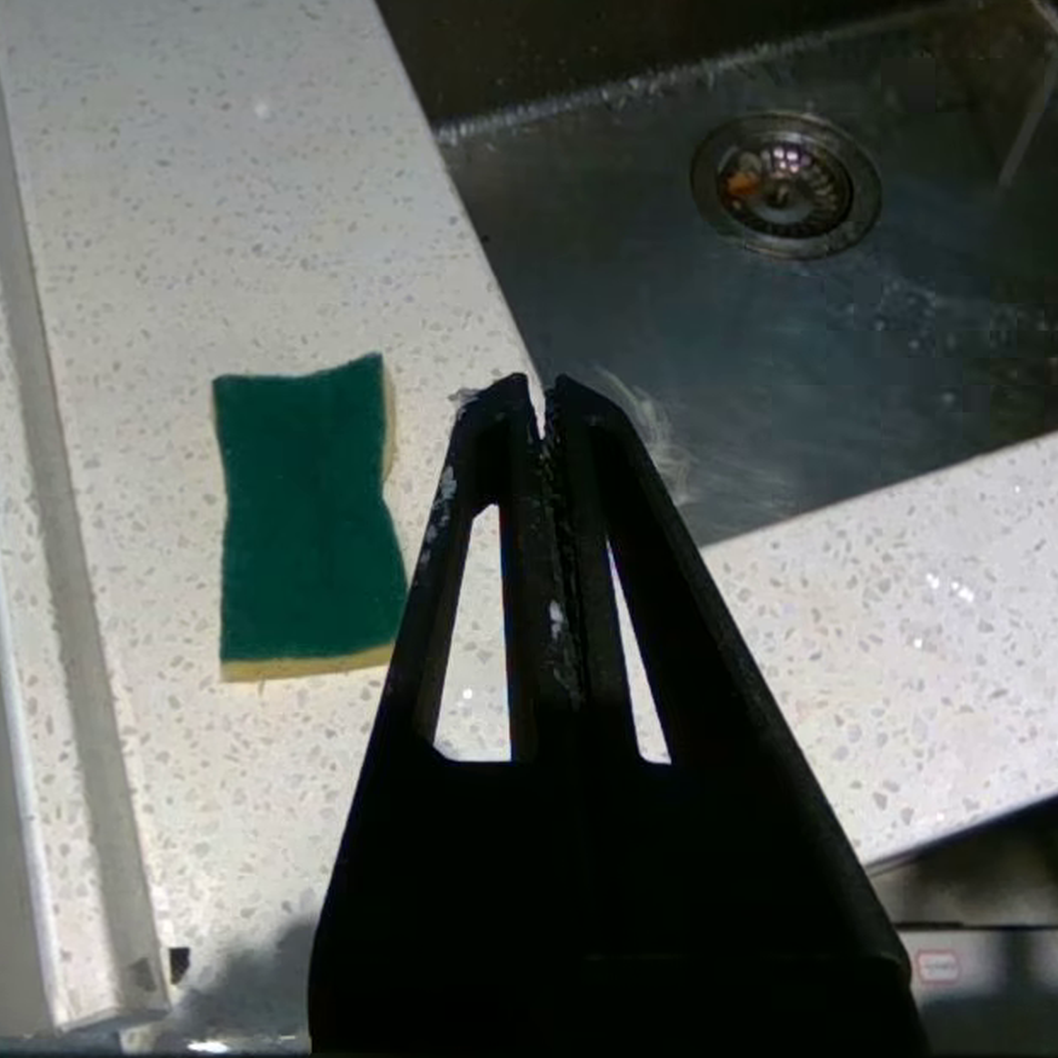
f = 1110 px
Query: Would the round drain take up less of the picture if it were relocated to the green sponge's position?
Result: no
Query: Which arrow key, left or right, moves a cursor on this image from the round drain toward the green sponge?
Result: left
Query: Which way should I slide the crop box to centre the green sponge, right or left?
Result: left
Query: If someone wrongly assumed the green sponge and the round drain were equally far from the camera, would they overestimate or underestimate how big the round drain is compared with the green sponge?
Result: underestimate
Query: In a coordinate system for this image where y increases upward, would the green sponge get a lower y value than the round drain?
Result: yes
